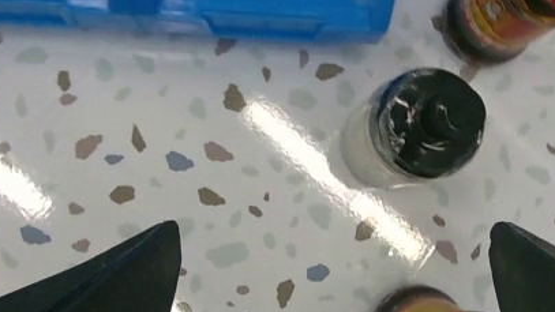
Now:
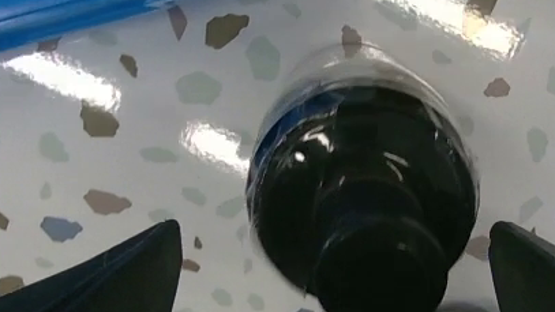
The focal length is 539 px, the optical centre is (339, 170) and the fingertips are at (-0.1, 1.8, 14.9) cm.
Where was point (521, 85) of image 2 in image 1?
[486, 150]
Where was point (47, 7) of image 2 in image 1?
[256, 12]
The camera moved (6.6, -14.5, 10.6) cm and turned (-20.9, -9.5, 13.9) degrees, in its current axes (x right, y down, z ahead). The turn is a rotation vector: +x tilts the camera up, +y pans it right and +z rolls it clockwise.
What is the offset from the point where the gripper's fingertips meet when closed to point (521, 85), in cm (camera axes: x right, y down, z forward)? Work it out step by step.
Same point in image 1: (486, 150)
Lens distortion: small
Corrected for the turn = (486, 150) rotated by (20.9, 9.5, -13.9) degrees = (571, -121)
Parallax in y = -121 − 85 = -206 px
Pixels from centre = -121 − 170 = -291 px
Depth = (focal length × move down − pixels from centre × move ahead) / parallax = (539 × (-14.5) − (-291) × 10.6) / (-206) = (-7815.5 − (-3084.6)) / (-206) = -4730.9 / (-206) = 23.0 cm
Right of the camera = (x − centre x) × depth / focal length = (521 − 339) × 23.0 / 539 = 7.8 cm
Down from the camera = (y − centre y) × depth / focal length = (85 − 170) × 23.0 / 539 = -3.6 cm
Offset = (right, down, depth) − fingertips = (7.8, -3.6, 23.0) − (-0.1, 1.8, 14.9) = (7.9, -5.4, 8.1) cm
Is that point where the fingertips would close? no
